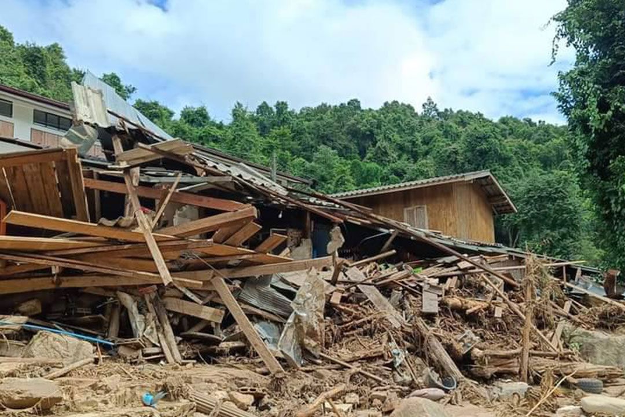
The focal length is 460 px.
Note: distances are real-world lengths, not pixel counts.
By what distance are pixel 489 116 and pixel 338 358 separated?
37.7m

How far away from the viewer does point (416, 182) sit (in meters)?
16.8

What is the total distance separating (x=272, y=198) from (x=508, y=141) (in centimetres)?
2599

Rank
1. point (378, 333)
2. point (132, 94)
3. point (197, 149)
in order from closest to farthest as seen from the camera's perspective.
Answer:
point (378, 333) → point (197, 149) → point (132, 94)

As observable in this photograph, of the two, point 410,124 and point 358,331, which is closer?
point 358,331

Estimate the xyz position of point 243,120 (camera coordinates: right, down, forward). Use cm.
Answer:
(-502, -636, 3341)

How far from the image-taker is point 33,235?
6855mm

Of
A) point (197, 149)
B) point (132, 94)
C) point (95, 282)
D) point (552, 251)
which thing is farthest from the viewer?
point (132, 94)

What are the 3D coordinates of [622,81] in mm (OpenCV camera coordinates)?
(8942, -3665, 13289)

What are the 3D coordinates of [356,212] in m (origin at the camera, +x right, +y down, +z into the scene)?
(0.88, 0.09, 9.19)

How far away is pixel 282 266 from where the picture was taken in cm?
719

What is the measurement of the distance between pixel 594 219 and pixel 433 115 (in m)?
31.9

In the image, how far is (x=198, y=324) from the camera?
7262mm

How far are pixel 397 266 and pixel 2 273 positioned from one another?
7.39m

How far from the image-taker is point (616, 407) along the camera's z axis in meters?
5.85

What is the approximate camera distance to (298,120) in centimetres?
3722

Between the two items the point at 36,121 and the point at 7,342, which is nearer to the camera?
the point at 7,342

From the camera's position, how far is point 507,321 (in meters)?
9.62

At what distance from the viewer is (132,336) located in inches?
266

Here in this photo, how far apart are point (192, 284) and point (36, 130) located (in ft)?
66.4

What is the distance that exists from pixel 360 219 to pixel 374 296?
1.61 metres

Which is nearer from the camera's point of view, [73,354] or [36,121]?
[73,354]

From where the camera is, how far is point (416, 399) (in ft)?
17.3
